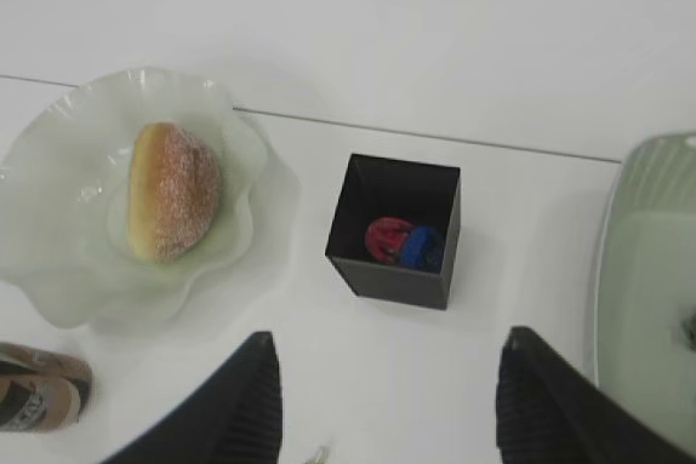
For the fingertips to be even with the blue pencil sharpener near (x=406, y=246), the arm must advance 27.8 centimetres.
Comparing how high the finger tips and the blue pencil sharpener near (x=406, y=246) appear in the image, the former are lower.
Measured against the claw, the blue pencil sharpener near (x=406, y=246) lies right.
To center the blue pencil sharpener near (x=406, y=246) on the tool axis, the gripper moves 2.0 centimetres right and 11.8 centimetres down.
